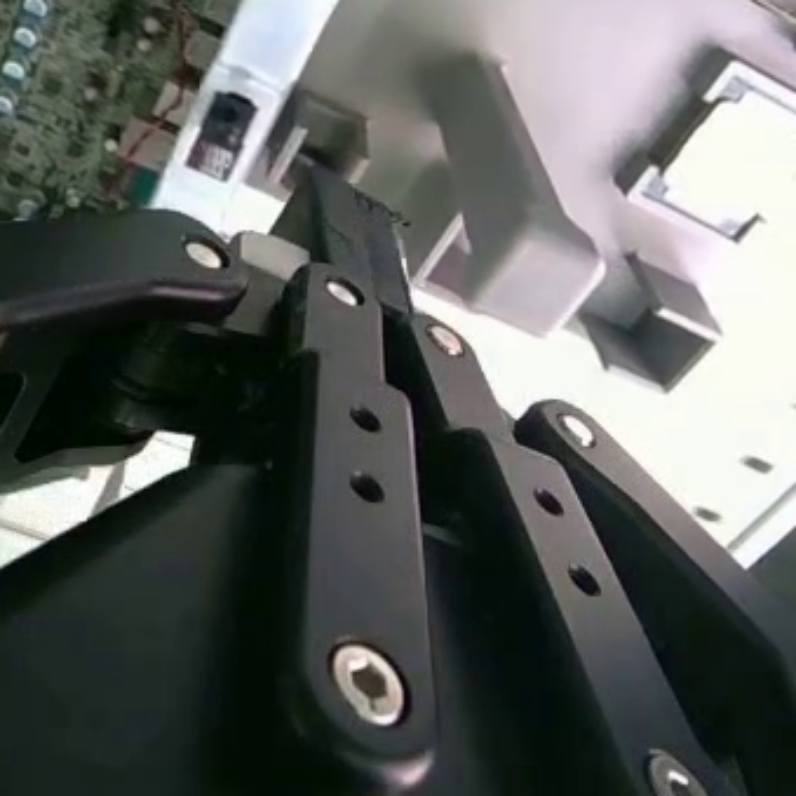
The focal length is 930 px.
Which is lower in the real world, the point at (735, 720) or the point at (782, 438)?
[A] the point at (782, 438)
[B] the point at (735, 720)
[A]

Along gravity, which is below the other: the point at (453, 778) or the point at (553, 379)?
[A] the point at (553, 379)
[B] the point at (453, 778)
[A]

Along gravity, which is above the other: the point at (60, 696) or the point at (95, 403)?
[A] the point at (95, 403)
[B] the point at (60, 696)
[B]

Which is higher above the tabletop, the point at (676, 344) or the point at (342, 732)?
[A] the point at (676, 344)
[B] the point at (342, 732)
[B]

